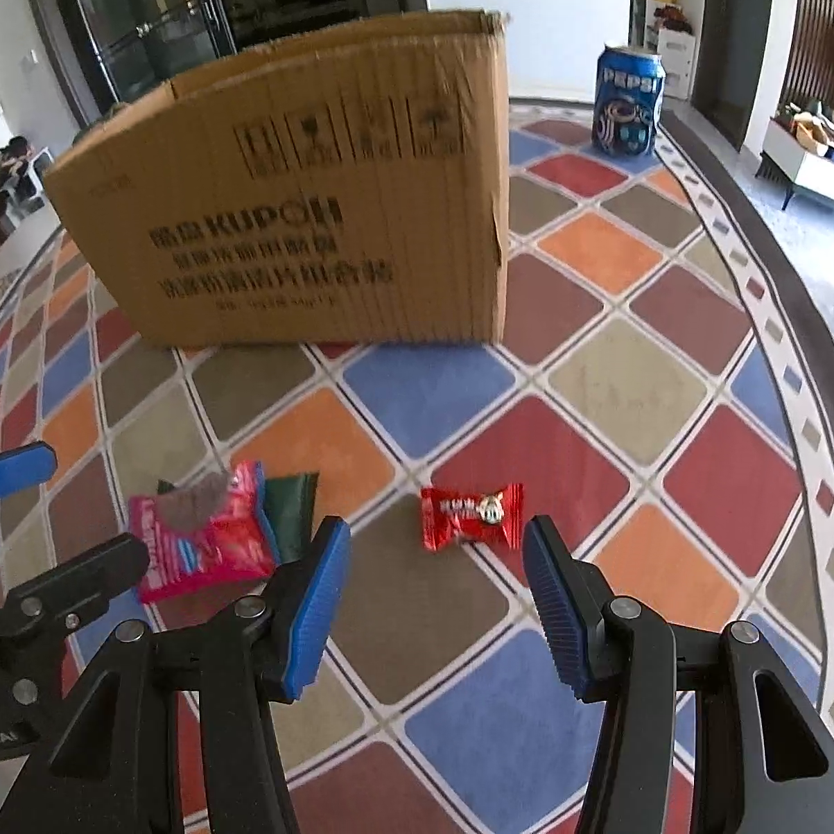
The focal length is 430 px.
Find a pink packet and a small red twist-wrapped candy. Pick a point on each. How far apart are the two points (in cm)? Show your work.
Pink packet: at (231, 547), depth ≈ 15.1 cm
Small red twist-wrapped candy: at (451, 516), depth ≈ 15.8 cm
Offset across the image ≈ 8.9 cm
Depth offset = 15.8 − 15.1 = 0.7 cm
Straight-line distance = √(offset across the image² + depth offset²) = √(8.9² + 0.7²) = 8.9 cm
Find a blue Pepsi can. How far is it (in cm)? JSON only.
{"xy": [629, 75], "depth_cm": 24.4}
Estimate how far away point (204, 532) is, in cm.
15.3
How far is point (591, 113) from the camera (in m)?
0.388
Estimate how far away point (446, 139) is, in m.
0.118
